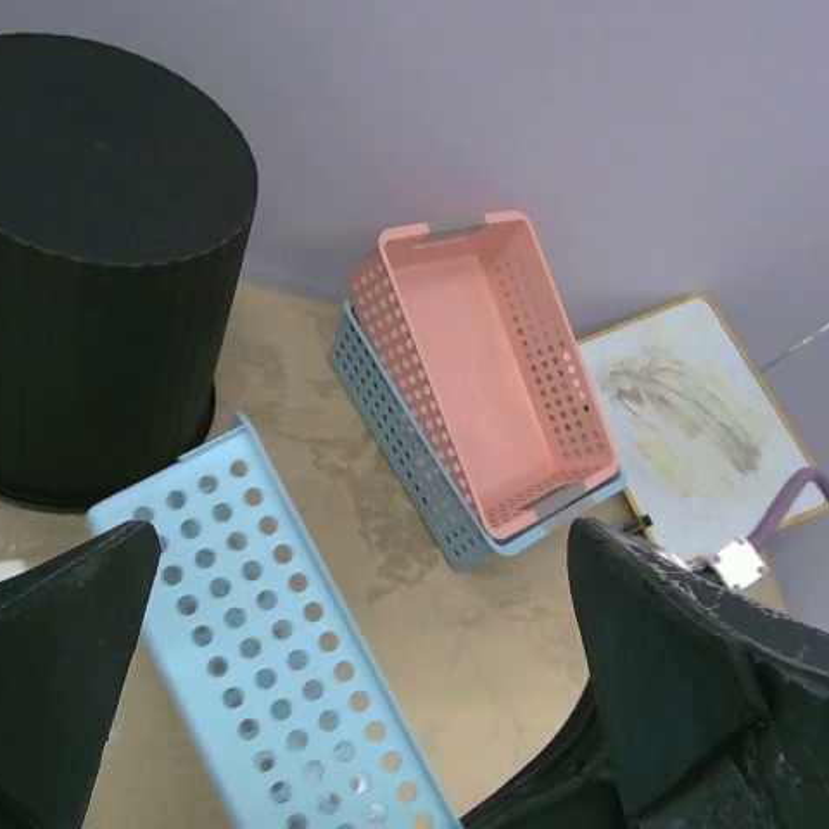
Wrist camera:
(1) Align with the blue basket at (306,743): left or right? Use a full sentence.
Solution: Measured against the claw, the blue basket at (306,743) lies left.
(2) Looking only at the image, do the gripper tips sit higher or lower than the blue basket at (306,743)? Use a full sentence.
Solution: In the image, the gripper tips appear higher than the blue basket at (306,743).
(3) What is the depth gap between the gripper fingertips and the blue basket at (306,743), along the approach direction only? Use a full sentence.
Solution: The fingertips would draw even with the blue basket at (306,743) after a forward move of 0.9 cm.
